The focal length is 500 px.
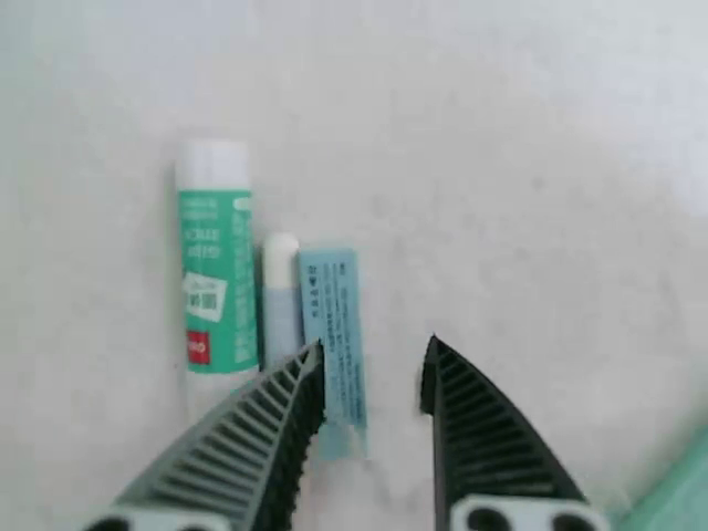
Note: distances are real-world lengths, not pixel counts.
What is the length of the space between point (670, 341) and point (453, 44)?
114 millimetres

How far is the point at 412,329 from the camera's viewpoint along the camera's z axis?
0.513 ft

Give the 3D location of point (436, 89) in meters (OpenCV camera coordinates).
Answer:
(0.024, -0.053, 0.150)

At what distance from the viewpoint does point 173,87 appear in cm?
14.9

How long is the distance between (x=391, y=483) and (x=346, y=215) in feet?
0.286

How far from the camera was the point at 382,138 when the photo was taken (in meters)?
0.151

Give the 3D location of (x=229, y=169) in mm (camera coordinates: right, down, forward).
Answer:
(-35, -27, 138)

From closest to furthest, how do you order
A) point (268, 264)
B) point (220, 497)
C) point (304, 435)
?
point (220, 497) < point (304, 435) < point (268, 264)

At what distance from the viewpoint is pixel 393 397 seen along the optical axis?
158 millimetres

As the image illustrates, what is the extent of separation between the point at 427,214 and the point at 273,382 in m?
0.072

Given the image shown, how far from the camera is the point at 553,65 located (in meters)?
0.150

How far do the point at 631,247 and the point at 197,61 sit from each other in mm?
143

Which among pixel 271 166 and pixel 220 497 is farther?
pixel 271 166

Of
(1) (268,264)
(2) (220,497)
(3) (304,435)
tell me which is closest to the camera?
(2) (220,497)

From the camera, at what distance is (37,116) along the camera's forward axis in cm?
14.9

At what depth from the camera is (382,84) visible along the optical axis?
0.492ft

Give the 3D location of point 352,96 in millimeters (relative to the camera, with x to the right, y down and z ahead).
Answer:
(-1, -51, 150)

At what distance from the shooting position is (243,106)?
5.89 inches

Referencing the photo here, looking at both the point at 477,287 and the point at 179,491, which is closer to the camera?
the point at 179,491

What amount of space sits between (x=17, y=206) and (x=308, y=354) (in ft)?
0.338

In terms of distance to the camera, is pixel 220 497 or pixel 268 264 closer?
pixel 220 497

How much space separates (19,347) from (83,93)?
0.080 meters

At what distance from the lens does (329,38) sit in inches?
5.84
